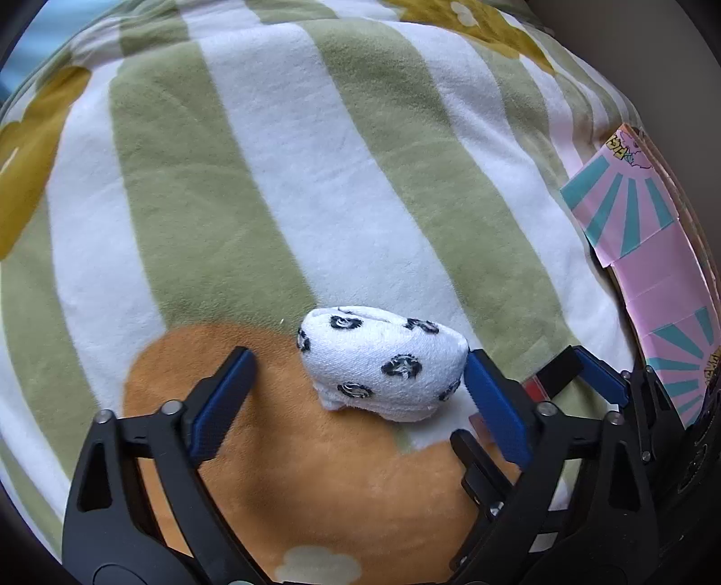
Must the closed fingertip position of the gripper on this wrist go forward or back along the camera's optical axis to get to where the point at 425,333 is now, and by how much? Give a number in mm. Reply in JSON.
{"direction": "back", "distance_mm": 29}

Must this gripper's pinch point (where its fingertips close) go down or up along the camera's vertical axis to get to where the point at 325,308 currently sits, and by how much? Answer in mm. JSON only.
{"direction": "up", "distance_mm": 22}

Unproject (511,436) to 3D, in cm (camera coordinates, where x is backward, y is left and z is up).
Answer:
(-6.5, -4.6, -4.9)

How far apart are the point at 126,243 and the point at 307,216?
0.096 metres

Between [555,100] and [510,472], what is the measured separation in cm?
34.2

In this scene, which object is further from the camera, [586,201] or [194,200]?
[586,201]

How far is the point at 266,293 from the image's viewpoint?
119 mm

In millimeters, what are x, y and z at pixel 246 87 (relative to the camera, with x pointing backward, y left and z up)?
(-124, 67, 111)

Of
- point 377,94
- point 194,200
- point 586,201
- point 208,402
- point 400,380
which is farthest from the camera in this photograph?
point 586,201

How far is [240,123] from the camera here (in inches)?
4.93

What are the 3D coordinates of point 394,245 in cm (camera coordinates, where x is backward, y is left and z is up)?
(-14.0, -1.8, 1.6)

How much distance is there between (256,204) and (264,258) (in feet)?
0.092

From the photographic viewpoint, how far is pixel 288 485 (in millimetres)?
102

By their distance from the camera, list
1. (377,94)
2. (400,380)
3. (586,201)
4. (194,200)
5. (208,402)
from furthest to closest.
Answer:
1. (586,201)
2. (377,94)
3. (194,200)
4. (400,380)
5. (208,402)

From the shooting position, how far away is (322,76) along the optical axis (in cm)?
13.7

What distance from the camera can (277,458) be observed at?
0.106m

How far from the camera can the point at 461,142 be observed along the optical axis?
169mm

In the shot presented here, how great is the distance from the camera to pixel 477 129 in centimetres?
17.4

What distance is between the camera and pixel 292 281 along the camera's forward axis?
0.124 metres

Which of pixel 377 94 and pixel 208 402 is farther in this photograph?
pixel 377 94

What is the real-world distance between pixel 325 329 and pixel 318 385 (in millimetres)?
27

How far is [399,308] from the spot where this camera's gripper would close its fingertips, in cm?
2.8

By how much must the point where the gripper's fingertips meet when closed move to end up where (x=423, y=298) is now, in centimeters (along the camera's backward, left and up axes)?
(-0.8, -3.3, 2.4)

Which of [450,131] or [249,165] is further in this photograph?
[450,131]

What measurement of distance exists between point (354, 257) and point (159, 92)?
16.2 centimetres

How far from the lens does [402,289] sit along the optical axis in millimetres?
137

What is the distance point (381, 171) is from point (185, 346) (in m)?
0.134
